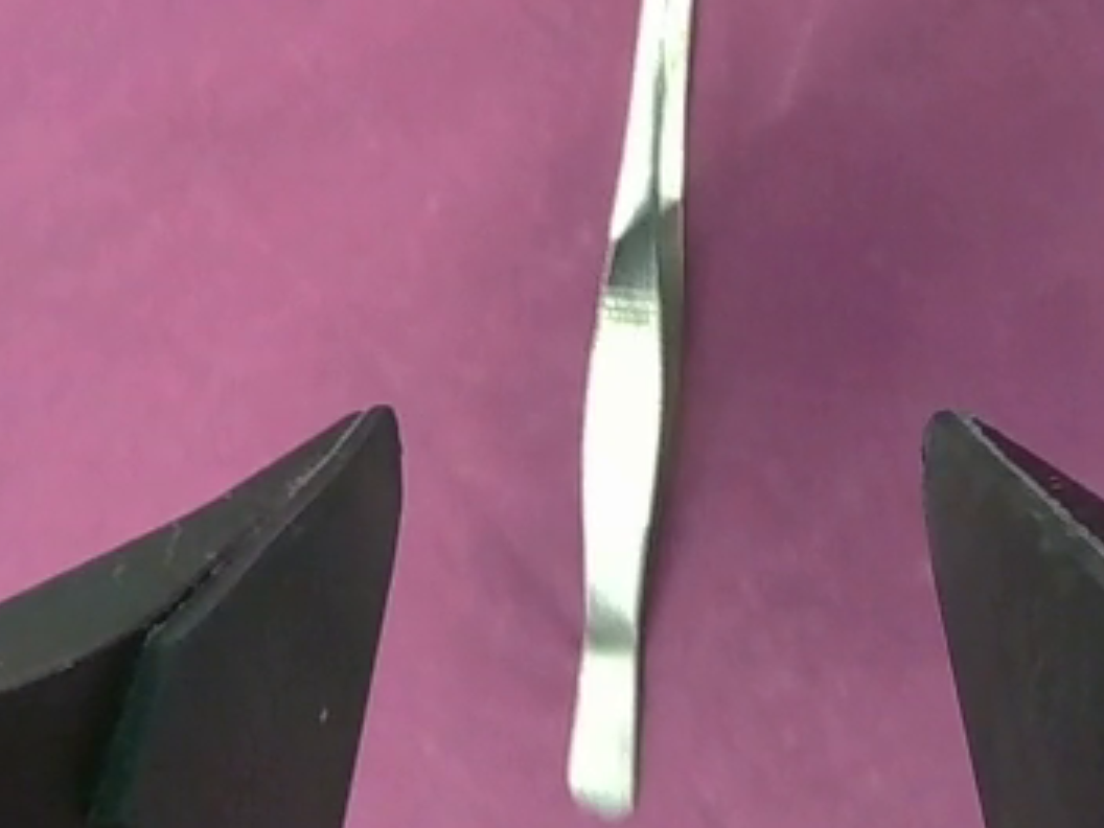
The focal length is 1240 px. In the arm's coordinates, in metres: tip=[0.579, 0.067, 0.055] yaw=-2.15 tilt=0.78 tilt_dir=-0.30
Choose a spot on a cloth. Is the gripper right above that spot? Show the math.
Cloth: pixel (139, 1)
Spot straight below the gripper: (721, 389)
Error right in the image ≈ -0.091 m
Error up in the image ≈ 0.057 m
Image right, in the arm's axes = (cos(yaw), sin(yaw)) = (cos(-2.15), sin(-2.15)) = (-0.547, -0.837)
Image up, in the arm's axes = (-sin(yaw), cos(yaw)) = (0.837, -0.547)
Move = error right × image right + error up × image up = -0.091 × (-0.547, -0.837) + 0.057 × (0.837, -0.547) = (0.097, 0.045) m
New position = tip + move = (0.579, 0.067) + (0.097, 0.045) = (0.676, 0.112) m
Distance to move = √(0.097² + 0.045²) = 0.107 m
Lined up (within 0.02 m)? 0.107 ≥ 0.02, so no
